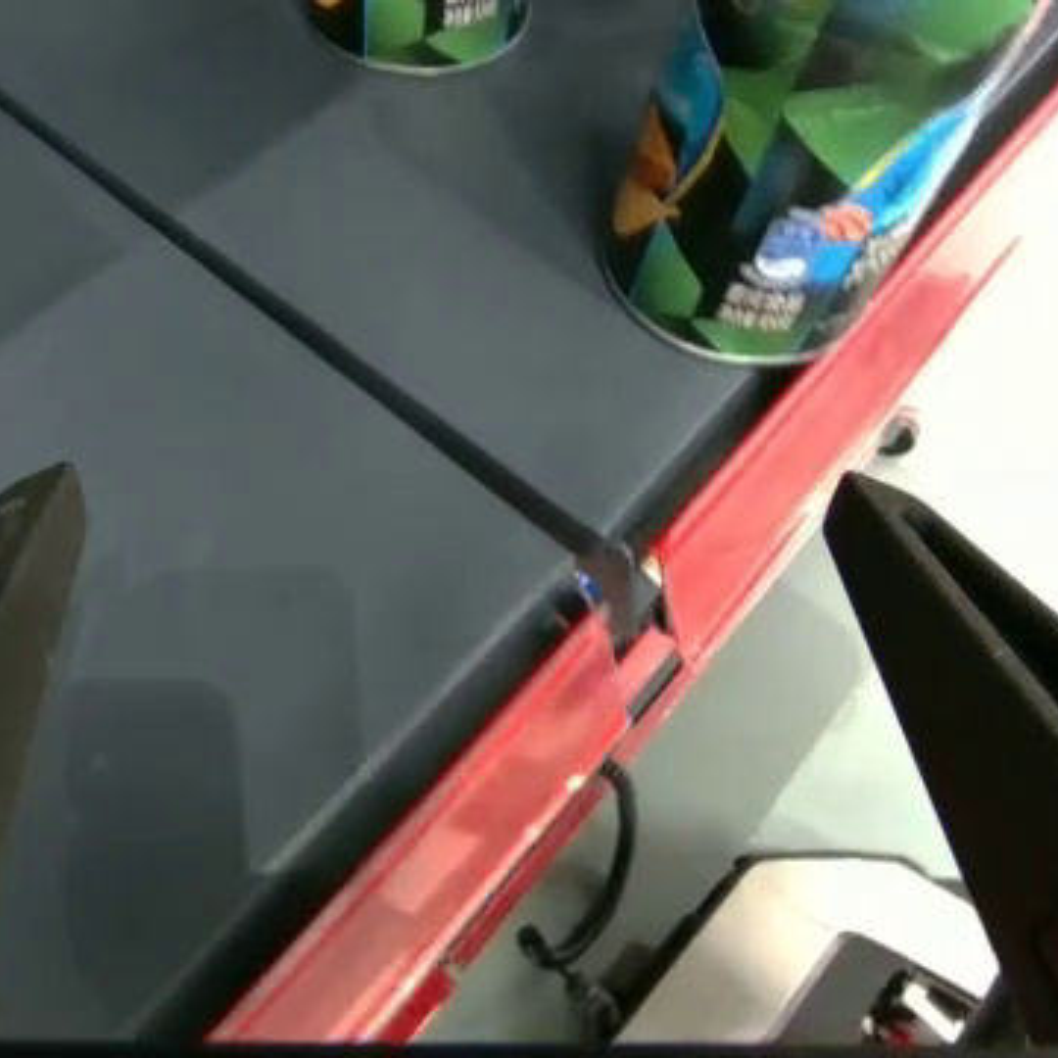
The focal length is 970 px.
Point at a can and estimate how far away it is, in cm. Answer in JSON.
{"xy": [818, 92], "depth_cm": 17.3}
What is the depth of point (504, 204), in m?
0.250
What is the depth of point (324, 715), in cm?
18.4
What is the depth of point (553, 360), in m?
0.226
